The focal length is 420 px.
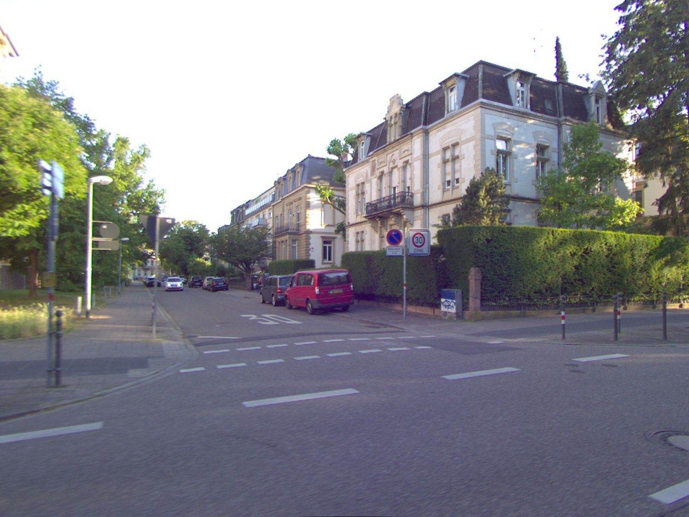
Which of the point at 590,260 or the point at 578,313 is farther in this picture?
the point at 590,260

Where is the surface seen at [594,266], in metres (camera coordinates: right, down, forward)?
(10.38, 0.34, 17.45)

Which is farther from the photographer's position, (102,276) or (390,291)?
(102,276)

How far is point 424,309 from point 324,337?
7239 millimetres

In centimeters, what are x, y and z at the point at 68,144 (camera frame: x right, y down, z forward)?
(-732, -291, 1139)

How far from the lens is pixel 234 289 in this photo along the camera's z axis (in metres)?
44.5

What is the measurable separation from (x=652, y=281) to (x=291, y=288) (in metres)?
16.7

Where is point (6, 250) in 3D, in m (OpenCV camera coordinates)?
(-18.51, -0.40, 23.59)

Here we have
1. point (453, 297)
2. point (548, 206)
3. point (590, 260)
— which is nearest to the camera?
point (453, 297)

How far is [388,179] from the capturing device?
30.3 m

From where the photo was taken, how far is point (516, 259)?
15353 mm

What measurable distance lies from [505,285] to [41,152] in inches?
561

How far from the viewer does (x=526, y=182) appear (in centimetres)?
2423

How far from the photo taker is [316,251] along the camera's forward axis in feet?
152

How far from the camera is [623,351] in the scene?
27.4 feet

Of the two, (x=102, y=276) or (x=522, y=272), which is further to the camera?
(x=102, y=276)

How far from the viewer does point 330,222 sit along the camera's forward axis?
47361 mm

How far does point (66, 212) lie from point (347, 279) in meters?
13.6

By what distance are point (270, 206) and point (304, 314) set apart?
42.2 m

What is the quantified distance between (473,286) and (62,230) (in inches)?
779

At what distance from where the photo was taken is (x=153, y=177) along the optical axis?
61.3 meters

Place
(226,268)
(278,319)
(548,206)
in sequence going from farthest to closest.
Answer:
(226,268) > (548,206) > (278,319)

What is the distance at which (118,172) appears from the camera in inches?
2408
